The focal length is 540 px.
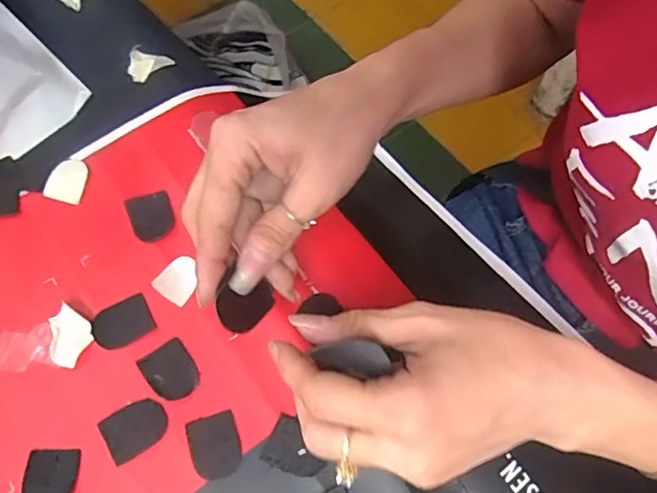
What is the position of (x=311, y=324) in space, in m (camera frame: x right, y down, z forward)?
(-0.008, 0.036, 0.247)

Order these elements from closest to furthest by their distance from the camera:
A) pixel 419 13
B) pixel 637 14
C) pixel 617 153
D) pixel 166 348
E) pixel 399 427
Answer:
pixel 399 427
pixel 637 14
pixel 617 153
pixel 166 348
pixel 419 13

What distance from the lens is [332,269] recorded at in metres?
0.340

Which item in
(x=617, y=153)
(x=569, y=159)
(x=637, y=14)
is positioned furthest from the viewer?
(x=569, y=159)

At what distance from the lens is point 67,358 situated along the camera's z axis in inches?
12.66

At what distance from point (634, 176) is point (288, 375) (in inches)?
7.34

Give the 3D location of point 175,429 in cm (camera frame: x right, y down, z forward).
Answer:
(-8.6, 10.3, 30.5)

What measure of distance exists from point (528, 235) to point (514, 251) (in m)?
0.016

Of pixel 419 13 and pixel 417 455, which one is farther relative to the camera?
pixel 419 13

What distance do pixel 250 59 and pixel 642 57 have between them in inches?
34.82

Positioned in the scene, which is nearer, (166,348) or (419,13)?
(166,348)

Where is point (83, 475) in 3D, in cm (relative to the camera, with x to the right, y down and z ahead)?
(-13.3, 12.4, 29.6)

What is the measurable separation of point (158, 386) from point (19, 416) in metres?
0.078

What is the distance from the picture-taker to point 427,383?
20.6 centimetres

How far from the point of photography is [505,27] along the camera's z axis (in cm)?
35.4

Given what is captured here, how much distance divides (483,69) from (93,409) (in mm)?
316

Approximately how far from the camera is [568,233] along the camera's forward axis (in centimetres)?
40.5

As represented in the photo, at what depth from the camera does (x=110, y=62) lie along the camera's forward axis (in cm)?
40.9

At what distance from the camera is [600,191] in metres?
0.278

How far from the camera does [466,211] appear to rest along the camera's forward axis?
1.578ft

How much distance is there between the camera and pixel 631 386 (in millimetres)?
231

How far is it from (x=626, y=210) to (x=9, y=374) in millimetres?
353
